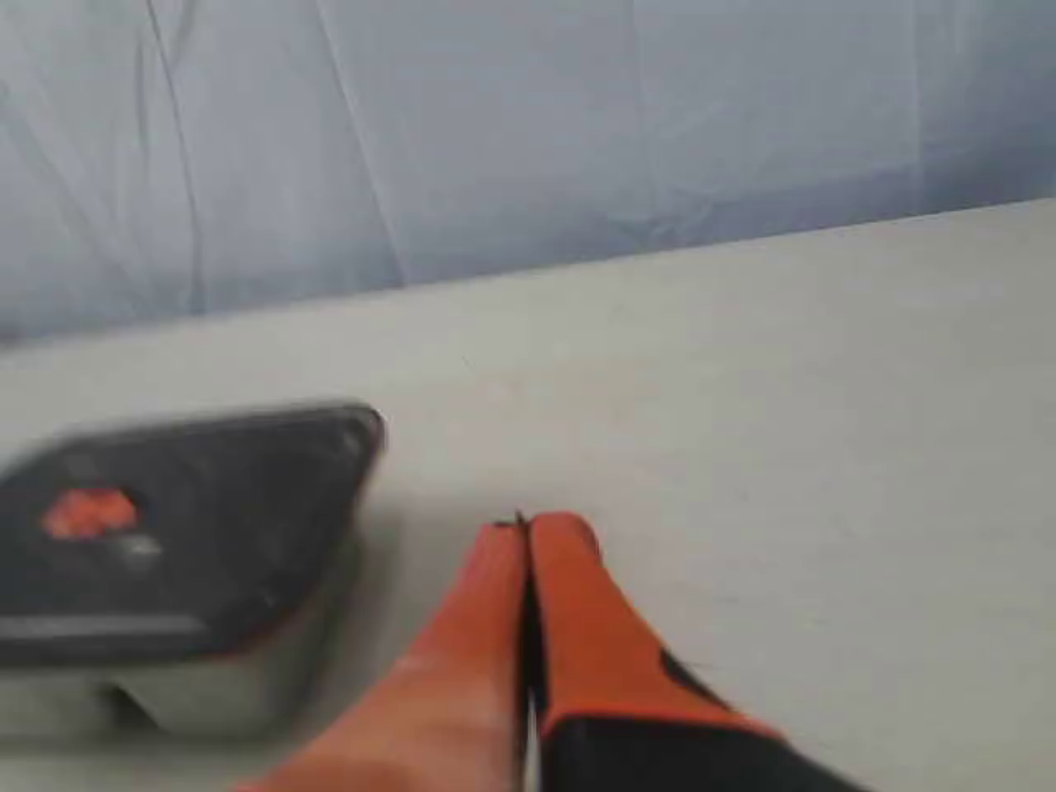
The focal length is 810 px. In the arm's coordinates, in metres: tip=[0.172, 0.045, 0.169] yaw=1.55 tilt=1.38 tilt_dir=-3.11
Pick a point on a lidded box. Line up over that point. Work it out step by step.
Lidded box: pixel (172, 545)
Spot straight below the gripper: below the image
Gap right in the image: about -0.179 m
Gap up in the image: about 0.169 m
Image right, in the arm's axes = (cos(yaw), sin(yaw)) = (cos(1.55), sin(1.55)) = (0.021, 1.000)
Image up, in the arm's axes = (-sin(yaw), cos(yaw)) = (-1.000, 0.021)
Move = gap right * image right + gap up * image up = -0.179 * (0.021, 1.000) + 0.169 * (-1.000, 0.021) = (-0.173, -0.175) m
Target = tip + move = (0.172, 0.045) + (-0.173, -0.175) = (-0.001, -0.130) m
Length of the move = sqrt((-0.173)^2 + (-0.175)^2) = 0.246 m
Lined up already (within 0.02 m)? 0.246 >= 0.02, so no
